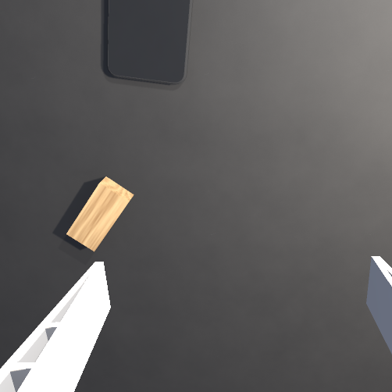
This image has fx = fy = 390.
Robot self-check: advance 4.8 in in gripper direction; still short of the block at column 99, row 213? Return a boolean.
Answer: True
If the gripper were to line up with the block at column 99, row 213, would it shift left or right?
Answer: Left
